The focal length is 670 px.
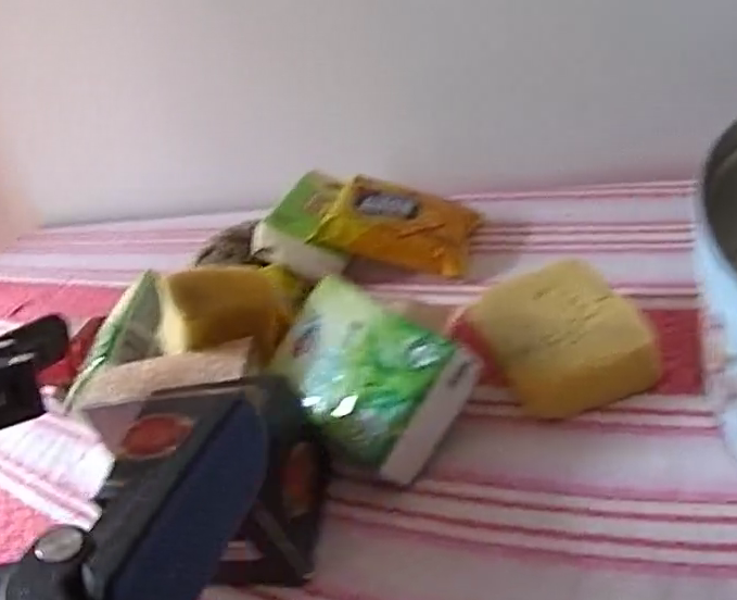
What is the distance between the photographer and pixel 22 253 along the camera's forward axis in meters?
0.57

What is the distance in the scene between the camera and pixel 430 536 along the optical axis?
0.697ft

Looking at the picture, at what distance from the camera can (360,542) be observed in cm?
21.9

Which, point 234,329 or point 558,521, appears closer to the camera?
point 558,521

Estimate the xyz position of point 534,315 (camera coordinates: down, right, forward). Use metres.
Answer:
(0.006, 0.061, 0.244)

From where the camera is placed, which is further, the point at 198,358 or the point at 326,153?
the point at 326,153

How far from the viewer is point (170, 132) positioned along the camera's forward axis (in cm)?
49.0

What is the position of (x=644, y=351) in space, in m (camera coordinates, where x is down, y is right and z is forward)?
(0.020, 0.095, 0.220)

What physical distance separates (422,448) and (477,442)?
2.2cm

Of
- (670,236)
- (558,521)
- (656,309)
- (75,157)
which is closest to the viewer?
(558,521)

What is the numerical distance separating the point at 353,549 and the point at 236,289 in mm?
112

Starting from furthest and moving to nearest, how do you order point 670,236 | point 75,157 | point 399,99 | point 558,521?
point 75,157 → point 399,99 → point 670,236 → point 558,521

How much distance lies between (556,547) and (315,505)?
0.08 meters

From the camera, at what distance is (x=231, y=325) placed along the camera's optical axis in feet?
0.87

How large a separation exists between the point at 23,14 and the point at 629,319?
0.54m

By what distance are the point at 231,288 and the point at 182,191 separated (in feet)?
0.92

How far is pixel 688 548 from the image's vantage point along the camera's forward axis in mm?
174

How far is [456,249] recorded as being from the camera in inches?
13.14

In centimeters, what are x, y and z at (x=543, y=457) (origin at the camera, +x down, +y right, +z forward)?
(5.5, 5.8, 22.4)

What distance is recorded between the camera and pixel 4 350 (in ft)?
0.64

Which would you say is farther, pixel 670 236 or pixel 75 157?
pixel 75 157

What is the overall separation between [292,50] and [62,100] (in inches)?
10.18

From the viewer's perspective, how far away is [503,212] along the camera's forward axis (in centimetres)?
37.2
